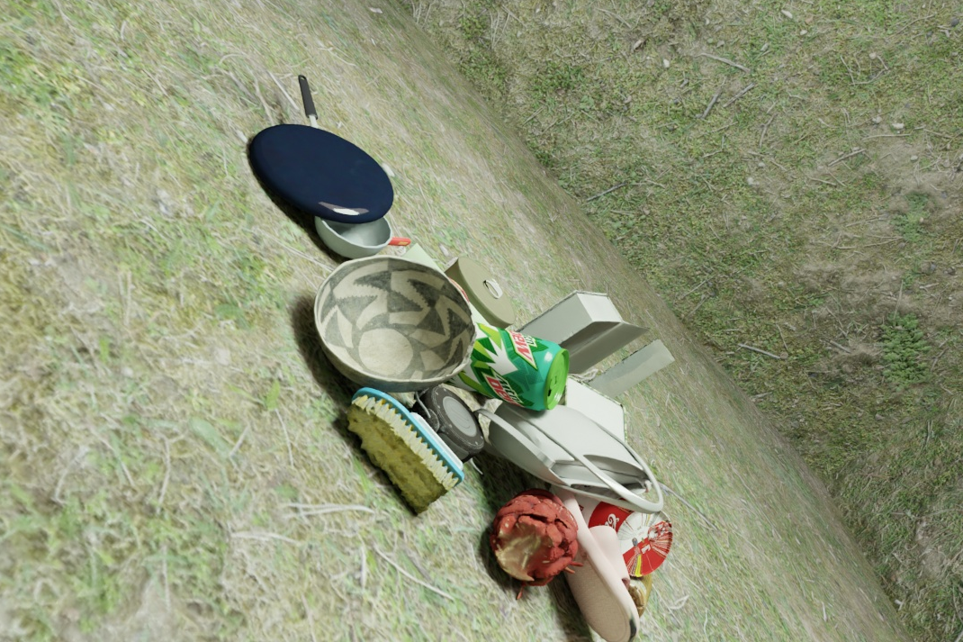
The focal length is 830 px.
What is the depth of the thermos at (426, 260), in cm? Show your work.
Edge pixels: (420, 244), (411, 406)
Actual span parallel to the image plane: about 21.9 cm
Span in the image = sqrt((420 - 411)^2 + (406 - 244)^2) = 162 px
Depth = focal length * actual span / span in the image = 830 * 21.9 / 162 = 112.2 cm
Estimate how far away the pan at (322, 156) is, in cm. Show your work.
Edge pixels: (298, 82), (393, 194)
Actual span parallel to the image plane: about 20.3 cm
Span in the image = sqrt((393 - 298)^2 + (194 - 82)^2) = 147 px
Depth = focal length * actual span / span in the image = 830 * 20.3 / 147 = 114.6 cm
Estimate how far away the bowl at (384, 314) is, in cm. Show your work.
Edge pixels: (314, 323), (474, 324)
Actual span parallel to the image plane: about 17.6 cm
Span in the image = sqrt((474 - 314)^2 + (324 - 323)^2) = 160 px
Depth = focal length * actual span / span in the image = 830 * 17.6 / 160 = 91.3 cm
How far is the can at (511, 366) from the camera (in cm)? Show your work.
Edge pixels: (470, 355), (566, 384)
Actual span parallel to the image plane: about 11.9 cm
Span in the image = sqrt((566 - 470)^2 + (384 - 355)^2) = 100 px
Depth = focal length * actual span / span in the image = 830 * 11.9 / 100 = 98.8 cm
